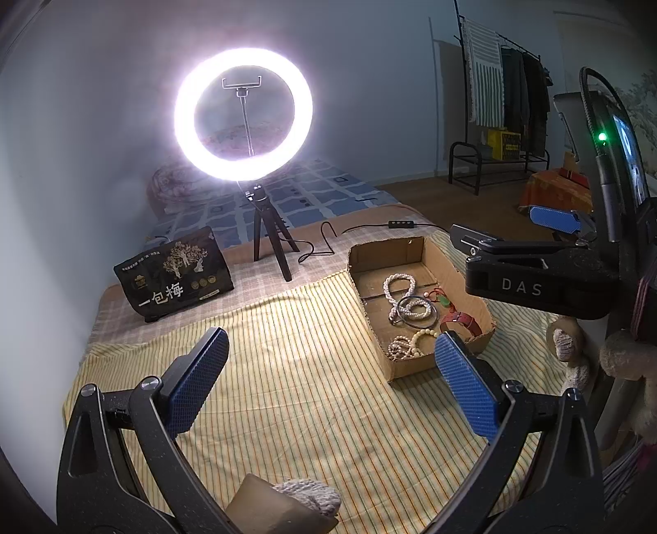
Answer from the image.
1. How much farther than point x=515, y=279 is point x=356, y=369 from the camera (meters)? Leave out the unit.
0.24
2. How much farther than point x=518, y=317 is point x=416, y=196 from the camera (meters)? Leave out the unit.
1.42
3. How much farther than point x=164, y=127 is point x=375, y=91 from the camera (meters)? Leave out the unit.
0.49
